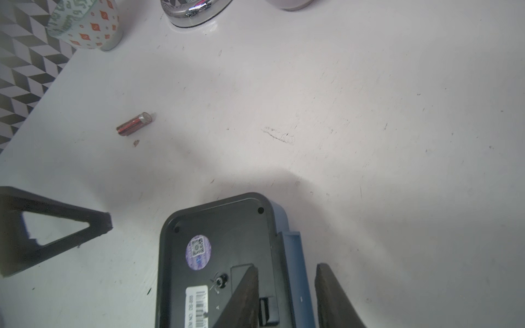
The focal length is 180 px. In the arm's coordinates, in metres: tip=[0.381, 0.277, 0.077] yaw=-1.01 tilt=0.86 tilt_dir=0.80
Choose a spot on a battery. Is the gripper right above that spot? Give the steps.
Battery: pixel (134, 123)
Going straight down, the gripper lands at: (277, 268)
Offset right in the picture ~ -0.208 m
Offset up in the picture ~ 0.156 m
Picture right, in the arm's axes = (cos(yaw), sin(yaw)) = (cos(-1.01), sin(-1.01)) = (0.532, -0.847)
Picture up, in the arm's axes = (-sin(yaw), cos(yaw)) = (0.847, 0.532)
Move = offset right * picture right + offset up * picture up = -0.208 * (0.532, -0.847) + 0.156 * (0.847, 0.532) = (0.021, 0.259) m
Goal = tip + move = (0.381, 0.277) + (0.021, 0.259) = (0.402, 0.536) m
Length of the move = sqrt(0.021**2 + 0.259**2) = 0.260 m
Lined up (within 0.02 m)? 0.260 >= 0.02, so no
